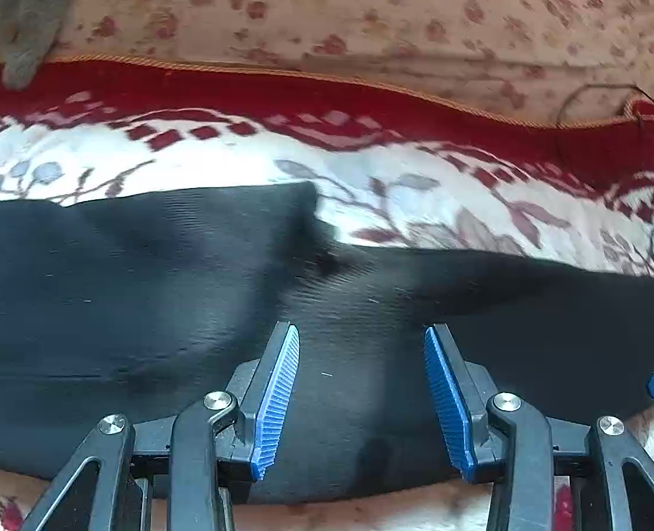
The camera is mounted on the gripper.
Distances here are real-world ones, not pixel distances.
[request] What's the distance between the spot at pixel [410, 134] and the spot at pixel [382, 138]?
[reply] 1.5 inches
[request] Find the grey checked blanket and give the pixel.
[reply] This image doesn't seem to have a grey checked blanket in it.
[request] Where in the image can you see a red-and-cream floral plush blanket?
[reply] [483, 210]
[request] In this photo, does the spot at pixel [428, 88] lie less than 10 inches from the point the shot was taken from?
[reply] nope
